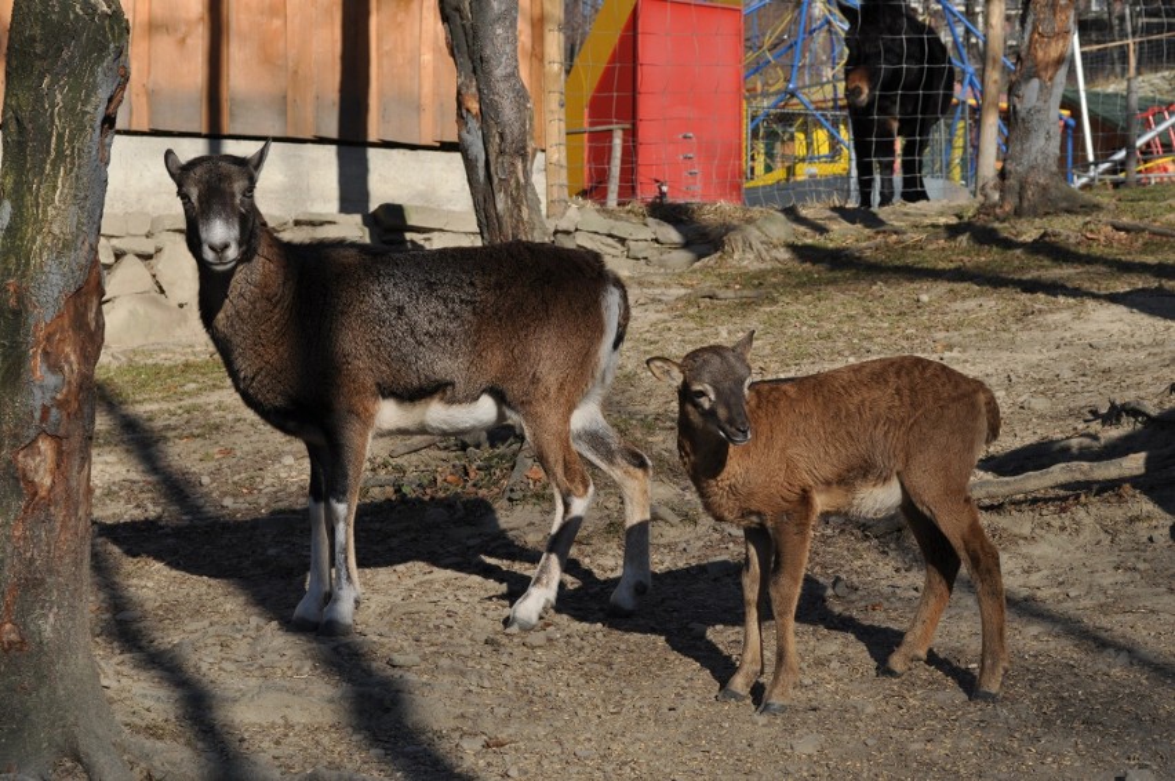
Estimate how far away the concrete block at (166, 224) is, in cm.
1273.4
